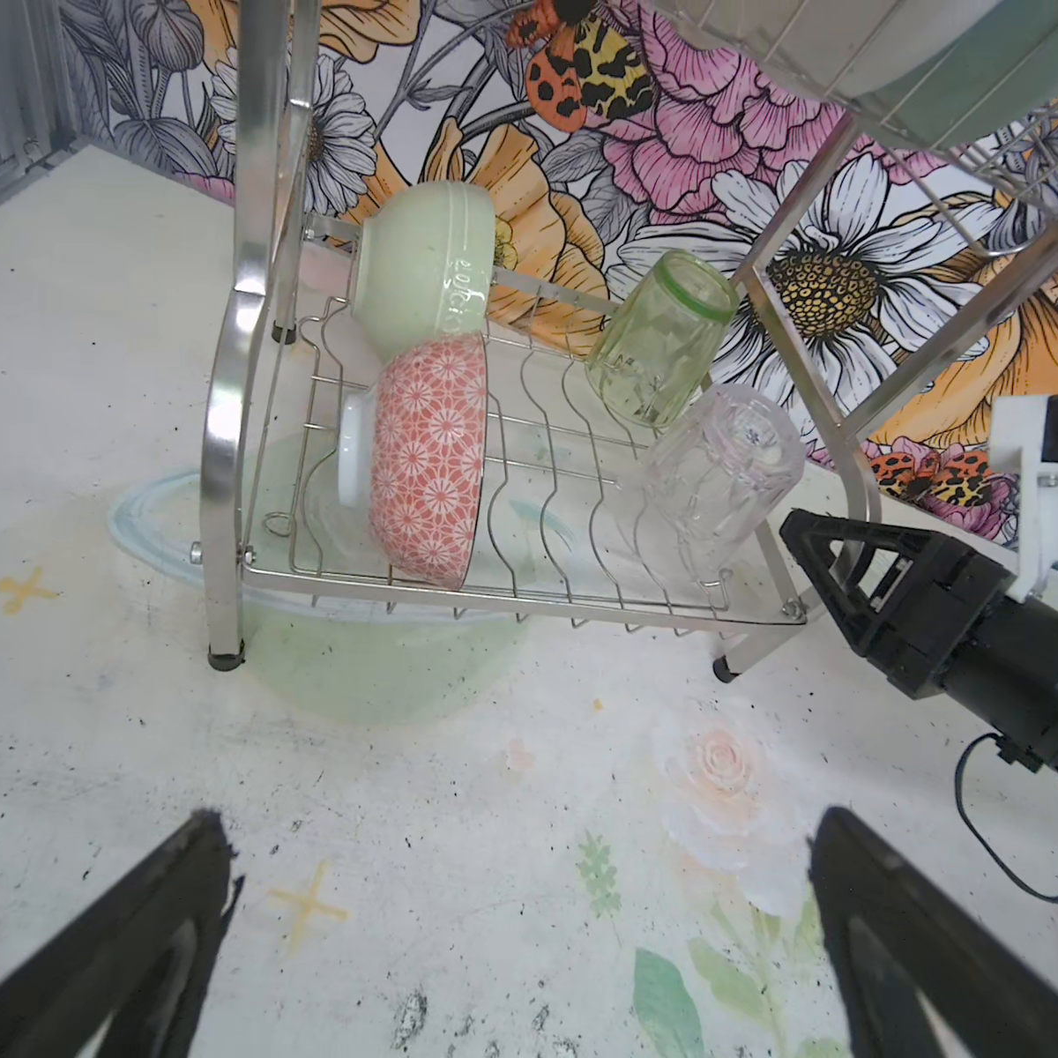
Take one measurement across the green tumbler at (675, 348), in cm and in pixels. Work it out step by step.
Physical size ≈ 7.2 cm
Opposite edges: (617, 312), (708, 369)
Size in the image = √((708 - 617)² + (369 - 312)²) = 107 px
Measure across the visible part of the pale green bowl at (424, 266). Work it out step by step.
Physical size ≈ 6.4 cm
Opposite edges: (356, 269), (493, 274)
Size in the image = √((493 - 356)² + (274 - 269)²) = 137 px
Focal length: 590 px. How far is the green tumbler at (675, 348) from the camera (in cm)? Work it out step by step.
Distance from the camera = focal length · physical size / size in the image = 590 · 7.2 / 107 = 39.7 cm
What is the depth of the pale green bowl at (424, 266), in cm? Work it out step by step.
Distance from the camera = focal length · physical size / size in the image = 590 · 6.4 / 137 = 27.6 cm
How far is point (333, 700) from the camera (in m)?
0.300
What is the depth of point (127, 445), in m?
0.333
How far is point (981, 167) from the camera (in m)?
0.433
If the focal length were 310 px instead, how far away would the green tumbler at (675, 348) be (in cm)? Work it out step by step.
Distance from the camera = focal length · physical size / size in the image = 310 · 7.2 / 107 = 20.9 cm
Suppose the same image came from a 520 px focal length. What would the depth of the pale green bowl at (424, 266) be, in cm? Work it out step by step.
Distance from the camera = focal length · physical size / size in the image = 520 · 6.4 / 137 = 24.3 cm
